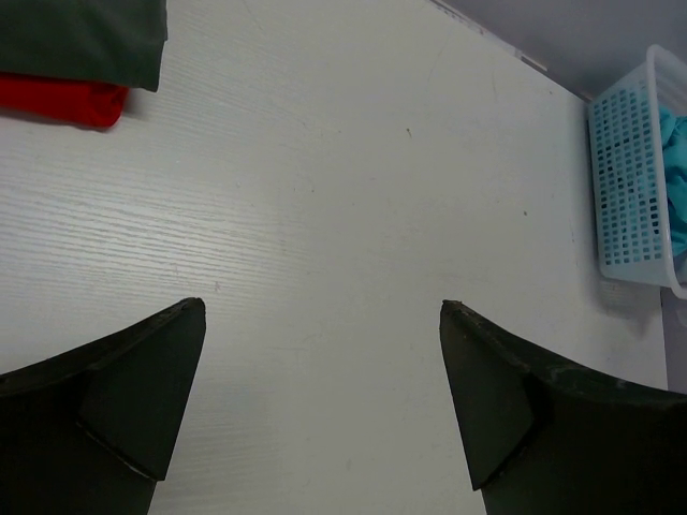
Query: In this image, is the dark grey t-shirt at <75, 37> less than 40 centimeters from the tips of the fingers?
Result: Yes.
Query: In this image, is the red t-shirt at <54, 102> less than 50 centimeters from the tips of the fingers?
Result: Yes.
